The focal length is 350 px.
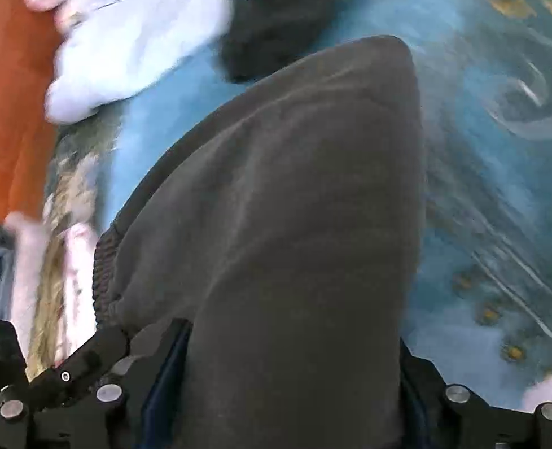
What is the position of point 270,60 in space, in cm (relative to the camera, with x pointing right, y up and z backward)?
(-0.5, 15.9, -31.1)

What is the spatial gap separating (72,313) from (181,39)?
480 millimetres

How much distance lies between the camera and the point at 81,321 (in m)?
0.50

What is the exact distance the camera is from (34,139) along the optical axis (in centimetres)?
87.4

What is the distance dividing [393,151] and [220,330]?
78mm

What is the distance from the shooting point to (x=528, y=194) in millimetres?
168

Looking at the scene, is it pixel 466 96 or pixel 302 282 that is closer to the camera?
pixel 302 282

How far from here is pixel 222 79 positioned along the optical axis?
0.40m

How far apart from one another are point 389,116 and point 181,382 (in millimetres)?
111

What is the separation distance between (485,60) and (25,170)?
112.3cm

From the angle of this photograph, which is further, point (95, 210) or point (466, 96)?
point (95, 210)

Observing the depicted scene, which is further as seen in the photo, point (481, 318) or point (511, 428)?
point (481, 318)

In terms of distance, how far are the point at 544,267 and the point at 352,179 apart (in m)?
0.14

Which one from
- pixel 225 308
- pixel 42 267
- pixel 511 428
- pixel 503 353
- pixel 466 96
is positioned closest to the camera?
pixel 511 428

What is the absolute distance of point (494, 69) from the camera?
0.631ft

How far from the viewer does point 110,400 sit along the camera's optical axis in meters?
0.07

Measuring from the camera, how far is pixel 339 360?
82mm

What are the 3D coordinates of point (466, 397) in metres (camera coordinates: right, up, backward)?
(0.046, -0.042, -0.068)

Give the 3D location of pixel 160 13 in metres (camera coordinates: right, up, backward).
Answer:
(-0.182, 0.333, -0.452)

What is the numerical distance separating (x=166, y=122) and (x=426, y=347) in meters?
0.44

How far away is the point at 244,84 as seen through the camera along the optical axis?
1.175 ft

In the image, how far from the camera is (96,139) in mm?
665

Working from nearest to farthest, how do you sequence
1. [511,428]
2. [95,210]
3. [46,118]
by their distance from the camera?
[511,428], [95,210], [46,118]
